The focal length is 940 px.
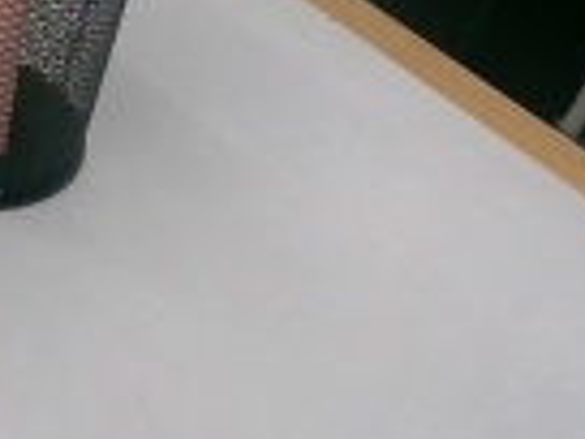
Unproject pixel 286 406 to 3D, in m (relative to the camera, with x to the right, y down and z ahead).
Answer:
(-0.002, 0.052, 0.262)

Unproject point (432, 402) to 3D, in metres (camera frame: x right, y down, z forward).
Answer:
(0.043, 0.057, 0.288)

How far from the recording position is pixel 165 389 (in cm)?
25.1

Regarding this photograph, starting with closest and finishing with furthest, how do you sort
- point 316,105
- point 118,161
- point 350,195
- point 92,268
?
point 92,268 → point 118,161 → point 350,195 → point 316,105

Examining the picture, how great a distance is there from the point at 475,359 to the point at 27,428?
0.152 meters

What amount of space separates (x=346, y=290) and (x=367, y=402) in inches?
1.86

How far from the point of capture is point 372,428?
0.269 metres

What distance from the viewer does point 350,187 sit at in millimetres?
363

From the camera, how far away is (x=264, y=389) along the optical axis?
0.265 meters

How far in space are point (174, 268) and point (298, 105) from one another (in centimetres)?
13.2

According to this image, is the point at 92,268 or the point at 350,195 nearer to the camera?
the point at 92,268

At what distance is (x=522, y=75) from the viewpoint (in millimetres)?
1947

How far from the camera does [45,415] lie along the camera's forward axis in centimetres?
22.9

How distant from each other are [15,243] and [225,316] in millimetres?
64

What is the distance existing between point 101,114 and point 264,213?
0.226 ft

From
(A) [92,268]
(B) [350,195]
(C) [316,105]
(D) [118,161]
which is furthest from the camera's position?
(C) [316,105]

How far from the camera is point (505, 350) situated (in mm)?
322

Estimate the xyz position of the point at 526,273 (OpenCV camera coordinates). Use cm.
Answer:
(9.2, 2.1, 36.6)

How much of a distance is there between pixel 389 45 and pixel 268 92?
0.166m

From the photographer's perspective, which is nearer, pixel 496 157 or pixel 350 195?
pixel 350 195

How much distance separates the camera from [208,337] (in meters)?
0.271

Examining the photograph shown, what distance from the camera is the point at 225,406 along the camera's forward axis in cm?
25.4
